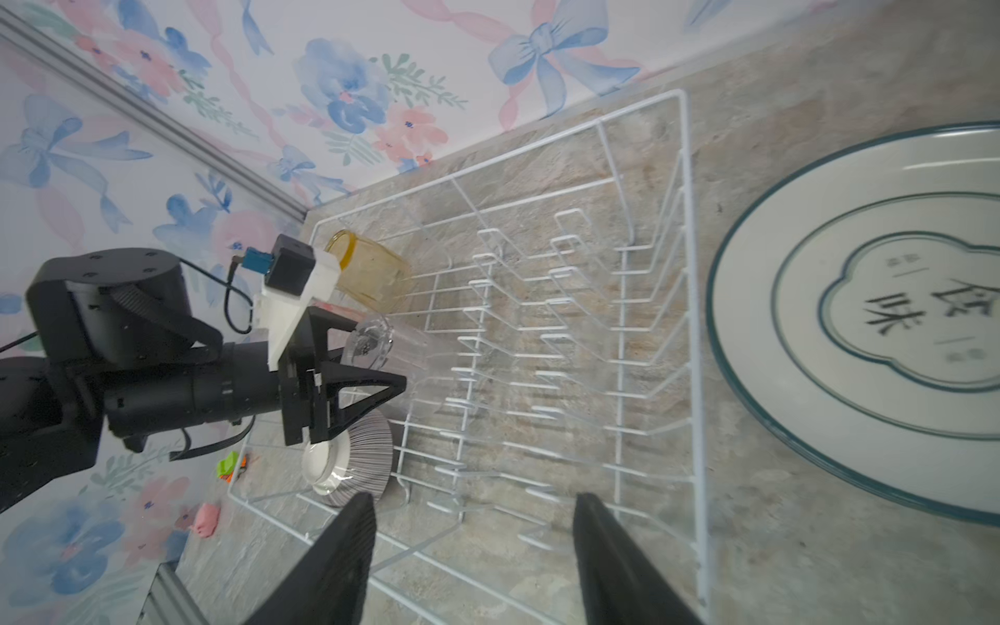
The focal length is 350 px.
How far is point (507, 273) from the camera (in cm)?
41.5
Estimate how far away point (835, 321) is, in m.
0.21
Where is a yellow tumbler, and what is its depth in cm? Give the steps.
Position in the image: (370, 274)
Endpoints: (352, 300), (381, 245)
Size in the image = √((381 - 352)² + (300 - 245)²) = 62 px
Real size ≈ 7.5 cm
Distance from the camera = focal length · real size / size in the image = 350 · 7.5 / 62 = 42.3 cm
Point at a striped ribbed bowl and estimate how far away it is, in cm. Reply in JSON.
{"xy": [362, 454], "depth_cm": 36.7}
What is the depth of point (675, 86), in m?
0.37
